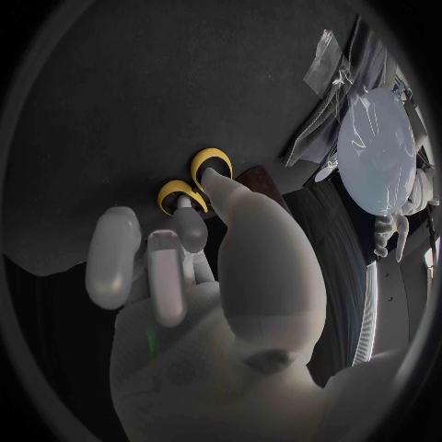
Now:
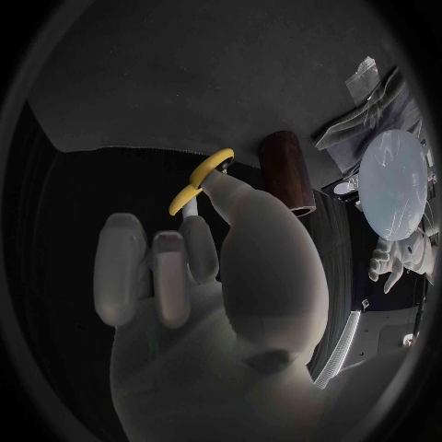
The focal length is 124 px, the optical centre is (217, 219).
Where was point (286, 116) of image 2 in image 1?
[245, 157]
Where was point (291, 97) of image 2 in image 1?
[243, 136]
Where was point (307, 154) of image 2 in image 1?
[278, 172]
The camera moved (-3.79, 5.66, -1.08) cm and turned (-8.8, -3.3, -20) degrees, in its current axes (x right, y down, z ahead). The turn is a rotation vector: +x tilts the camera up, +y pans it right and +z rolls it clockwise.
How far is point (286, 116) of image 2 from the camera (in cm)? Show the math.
Same point in image 1: (245, 157)
Lens distortion: too large to triangulate
Depth ≈ 14.5 cm
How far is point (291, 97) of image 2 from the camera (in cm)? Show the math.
Same point in image 1: (243, 136)
Lens distortion: too large to triangulate
Depth ≈ 11.5 cm
